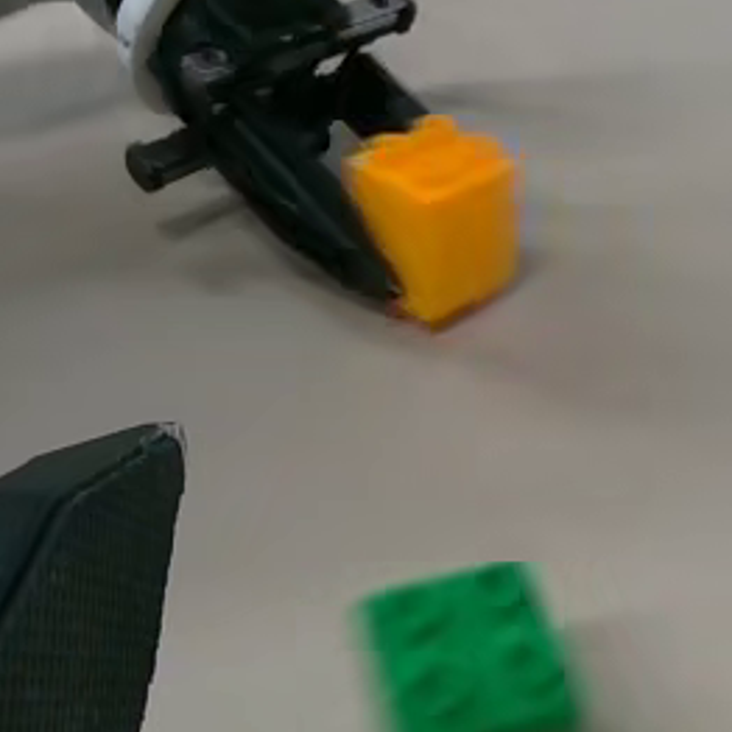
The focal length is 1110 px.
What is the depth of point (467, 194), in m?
0.28
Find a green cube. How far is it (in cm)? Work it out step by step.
Location: (465, 652)
Opposite edges: (385, 725), (570, 681)
Span in pixels = sqrt((570 - 385)^2 + (725 - 681)^2) = 190 px
Physical span: about 3.0 cm
Distance = focal length * physical span / span in pixels = 1110 * 3.0 / 190 = 17.5 cm
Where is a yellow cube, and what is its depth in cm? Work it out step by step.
Location: (434, 185)
Opposite edges: (411, 131), (485, 300)
Span in pixels = sqrt((485 - 411)^2 + (300 - 131)^2) = 184 px
Physical span: about 4.9 cm
Distance = focal length * physical span / span in pixels = 1110 * 4.9 / 184 = 29.6 cm
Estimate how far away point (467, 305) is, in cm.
29.8
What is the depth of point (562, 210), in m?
0.33
